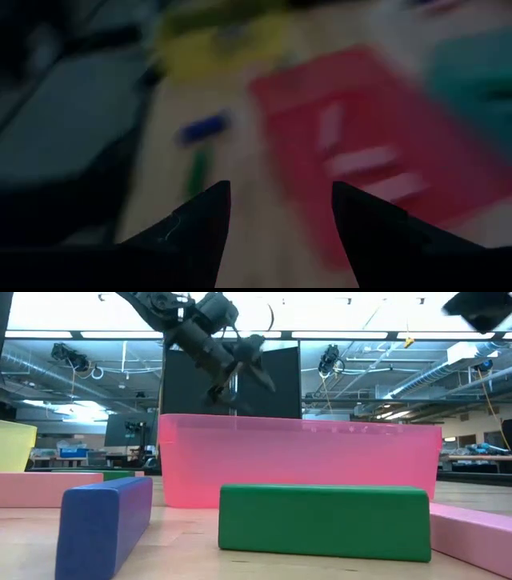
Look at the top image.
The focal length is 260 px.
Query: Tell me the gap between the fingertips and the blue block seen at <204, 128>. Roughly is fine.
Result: Distance is 289 millimeters.
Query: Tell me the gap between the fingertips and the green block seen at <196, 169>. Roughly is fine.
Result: Distance is 256 millimeters.
